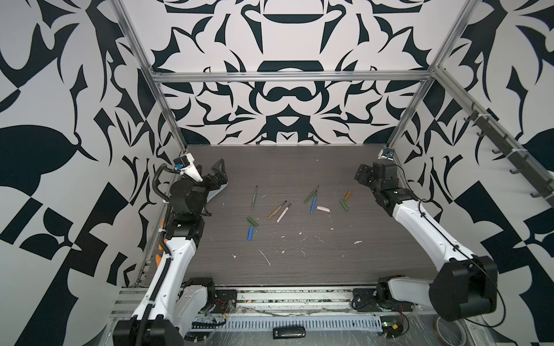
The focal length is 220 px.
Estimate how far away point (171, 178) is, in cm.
116.7
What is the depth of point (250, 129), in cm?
120.9
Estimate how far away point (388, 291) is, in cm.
65.2
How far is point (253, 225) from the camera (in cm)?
93.4
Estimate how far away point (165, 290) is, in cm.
43.3
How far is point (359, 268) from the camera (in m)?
0.83
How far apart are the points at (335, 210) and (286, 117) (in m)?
0.53
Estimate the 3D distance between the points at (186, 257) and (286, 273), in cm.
42.5
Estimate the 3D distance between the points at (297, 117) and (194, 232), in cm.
80.8
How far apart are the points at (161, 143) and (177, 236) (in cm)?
69.4
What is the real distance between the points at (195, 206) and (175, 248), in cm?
13.1
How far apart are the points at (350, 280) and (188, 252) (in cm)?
59.1
